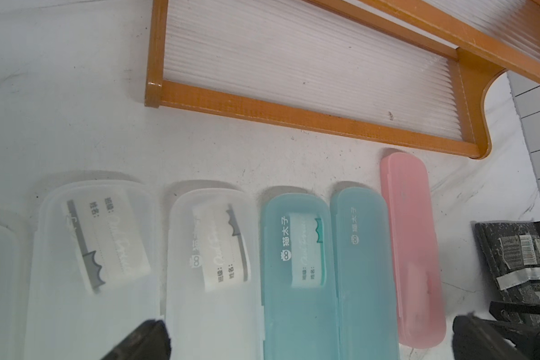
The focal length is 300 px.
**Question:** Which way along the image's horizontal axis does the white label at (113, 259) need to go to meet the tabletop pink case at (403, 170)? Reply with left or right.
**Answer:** right

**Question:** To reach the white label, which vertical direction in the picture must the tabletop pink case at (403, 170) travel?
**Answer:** down

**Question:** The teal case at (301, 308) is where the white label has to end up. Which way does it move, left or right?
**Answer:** right

